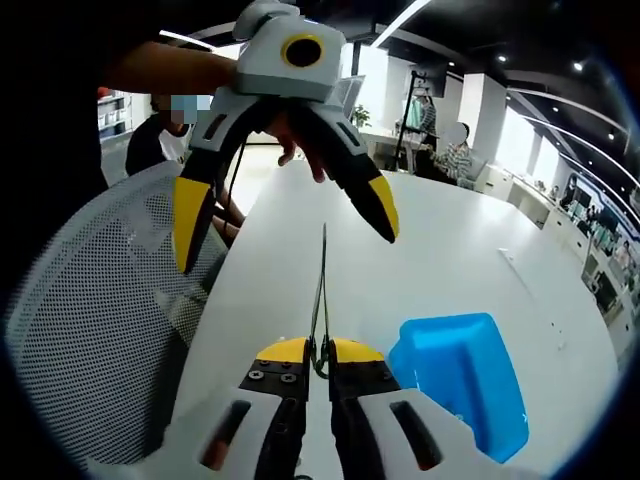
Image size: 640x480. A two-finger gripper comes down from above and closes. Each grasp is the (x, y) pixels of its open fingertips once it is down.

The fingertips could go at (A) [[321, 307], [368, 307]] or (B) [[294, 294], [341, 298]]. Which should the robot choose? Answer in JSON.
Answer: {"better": "B", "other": "misses"}

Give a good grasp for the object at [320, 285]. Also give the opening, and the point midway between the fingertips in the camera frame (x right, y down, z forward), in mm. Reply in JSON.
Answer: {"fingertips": [[305, 297], [329, 302]], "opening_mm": 28, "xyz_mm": [-4, 63, 240]}

